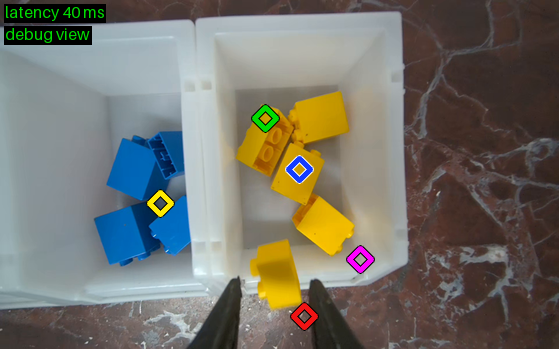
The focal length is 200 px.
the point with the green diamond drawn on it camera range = 158 mm
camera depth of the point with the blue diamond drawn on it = 160 mm
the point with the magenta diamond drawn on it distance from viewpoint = 161 mm
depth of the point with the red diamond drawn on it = 202 mm
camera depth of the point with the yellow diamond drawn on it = 191 mm
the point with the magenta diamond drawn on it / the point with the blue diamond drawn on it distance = 85 mm
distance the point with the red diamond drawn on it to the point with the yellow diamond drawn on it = 179 mm
